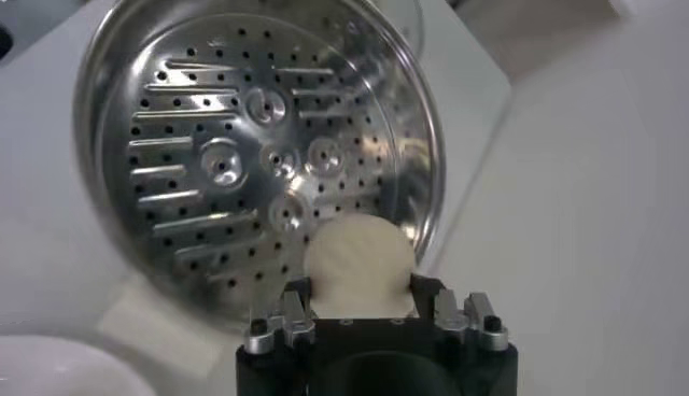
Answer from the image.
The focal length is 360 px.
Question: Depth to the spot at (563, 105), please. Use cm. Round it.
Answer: 62 cm or so.

